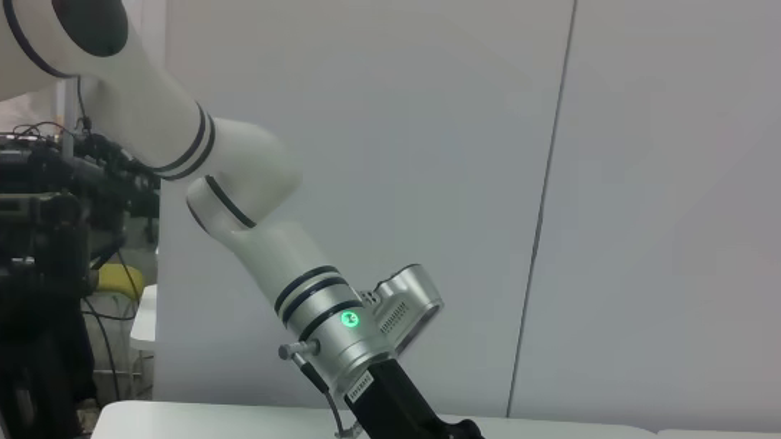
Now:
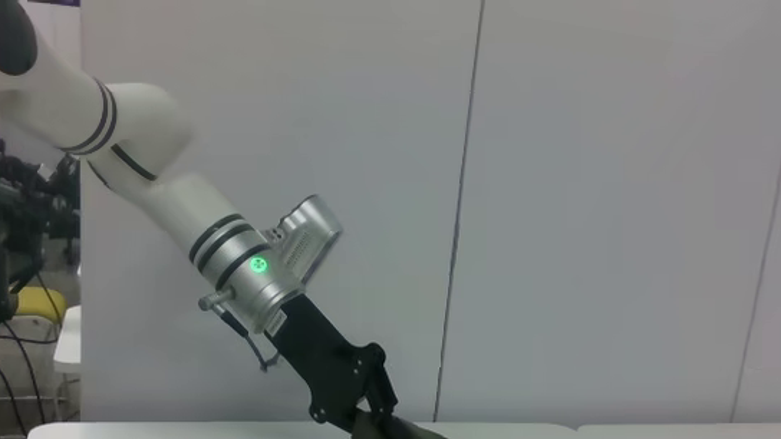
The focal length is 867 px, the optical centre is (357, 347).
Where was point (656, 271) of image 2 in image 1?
[752, 273]
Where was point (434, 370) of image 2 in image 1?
[509, 366]
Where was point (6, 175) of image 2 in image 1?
[91, 153]
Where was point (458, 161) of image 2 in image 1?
[546, 151]
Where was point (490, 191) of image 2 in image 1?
[577, 183]
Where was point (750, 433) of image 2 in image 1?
out of view
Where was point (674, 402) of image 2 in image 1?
[763, 411]
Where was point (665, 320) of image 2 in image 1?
[758, 325]
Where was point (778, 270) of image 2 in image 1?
out of view
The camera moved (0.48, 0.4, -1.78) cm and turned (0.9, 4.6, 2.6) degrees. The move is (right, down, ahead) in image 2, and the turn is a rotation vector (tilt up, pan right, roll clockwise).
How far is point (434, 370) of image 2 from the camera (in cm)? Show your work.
Match in image 1: (509, 366)
Lens distortion: small
With the camera's turn undone = (509, 366) rotated by (-0.9, -4.6, -2.6) degrees = (439, 374)
Disparity in x = 439 − 434 = 5 px, too small to triangulate
Depth by eye ≈ 100.8 cm
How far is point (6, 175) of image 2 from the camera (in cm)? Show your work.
Match in image 1: (91, 153)
Lens distortion: small
With the camera's turn undone = (91, 153) rotated by (-0.9, -4.6, -2.6) degrees = (5, 176)
Disparity in x = 5 − 6 = -1 px, too small to triangulate
Depth by eye ≈ 173.6 cm
